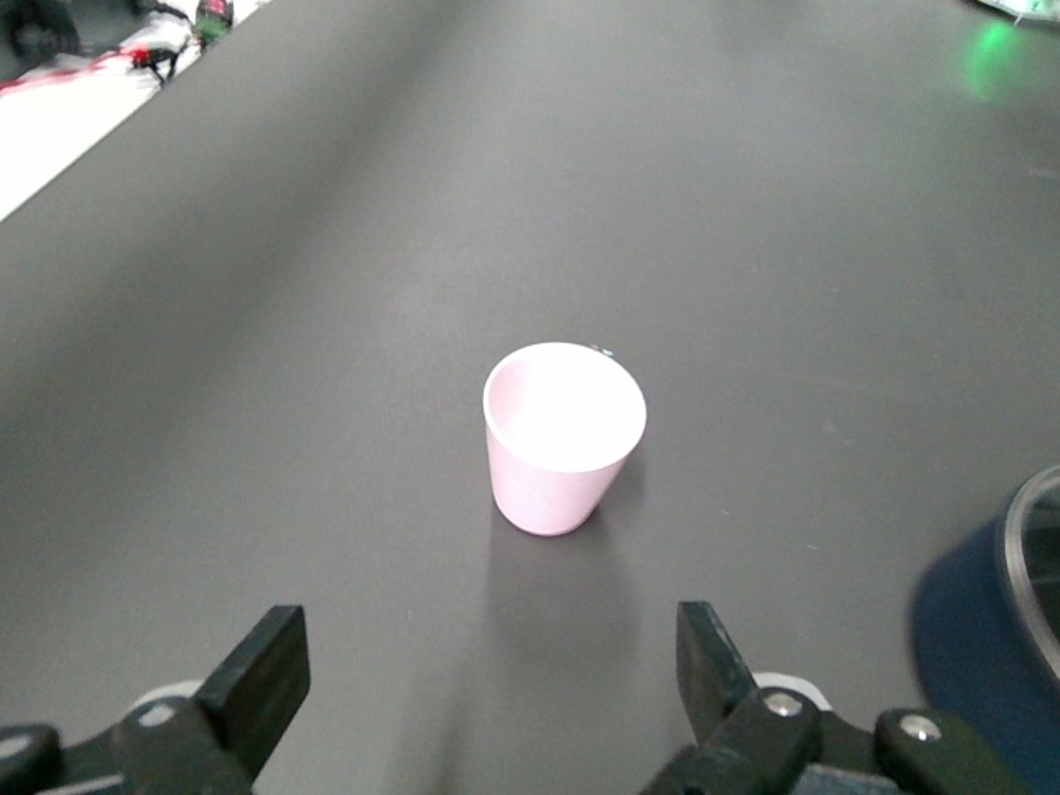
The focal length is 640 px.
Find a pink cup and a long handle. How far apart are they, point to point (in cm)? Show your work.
Pink cup: at (565, 438), depth ≈ 34.7 cm
Long handle: at (994, 645), depth ≈ 27.8 cm
Difference across the image ≈ 20.4 cm
Depth difference = 34.7 − 27.8 = 6.9 cm
Straight-line distance = √(difference across the image² + depth difference²) = √(20.4² + 6.9²) = 21.5 cm
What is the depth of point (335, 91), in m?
0.602
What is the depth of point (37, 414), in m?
0.349
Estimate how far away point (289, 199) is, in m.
0.493
